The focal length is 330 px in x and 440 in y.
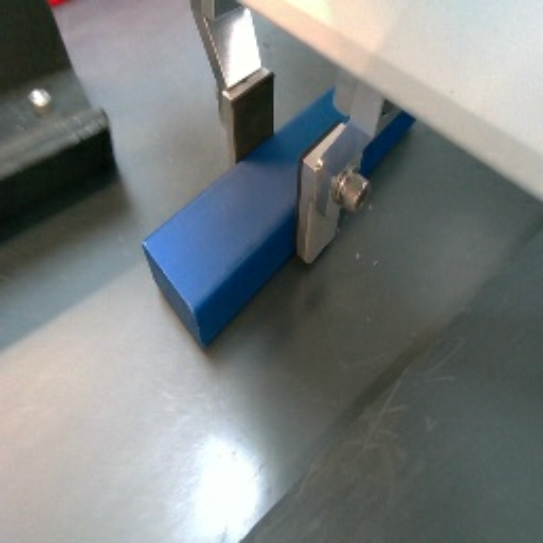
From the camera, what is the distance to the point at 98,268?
0.142 metres

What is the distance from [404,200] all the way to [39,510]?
169 mm

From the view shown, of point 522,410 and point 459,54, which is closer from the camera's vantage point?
point 459,54

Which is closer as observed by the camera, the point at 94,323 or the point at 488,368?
the point at 488,368

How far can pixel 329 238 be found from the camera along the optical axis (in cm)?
14.1

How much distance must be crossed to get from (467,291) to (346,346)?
5.6 centimetres

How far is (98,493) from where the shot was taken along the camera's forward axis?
10.3cm

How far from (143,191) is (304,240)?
0.084m

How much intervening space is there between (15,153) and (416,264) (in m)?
0.161

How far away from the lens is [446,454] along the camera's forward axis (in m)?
0.081

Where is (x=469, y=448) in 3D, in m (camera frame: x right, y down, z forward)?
(0.049, 0.032, 0.079)

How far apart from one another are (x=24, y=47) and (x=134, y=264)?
127 mm

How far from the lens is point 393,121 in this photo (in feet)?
0.536

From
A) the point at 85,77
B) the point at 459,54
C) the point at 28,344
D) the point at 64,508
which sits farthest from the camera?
the point at 85,77

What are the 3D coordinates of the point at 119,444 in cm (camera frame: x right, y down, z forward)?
(-4.9, 4.3, 10.9)

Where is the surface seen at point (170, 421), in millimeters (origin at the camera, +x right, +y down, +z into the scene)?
(-33, 38, 113)

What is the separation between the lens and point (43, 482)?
0.104m

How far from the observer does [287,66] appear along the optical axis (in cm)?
21.2

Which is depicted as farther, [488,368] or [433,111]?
[488,368]

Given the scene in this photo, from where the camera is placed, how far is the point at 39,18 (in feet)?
0.593

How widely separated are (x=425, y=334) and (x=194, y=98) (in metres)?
0.158

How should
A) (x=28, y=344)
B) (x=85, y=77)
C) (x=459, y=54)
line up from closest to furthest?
(x=459, y=54), (x=28, y=344), (x=85, y=77)

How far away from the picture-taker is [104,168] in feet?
0.546
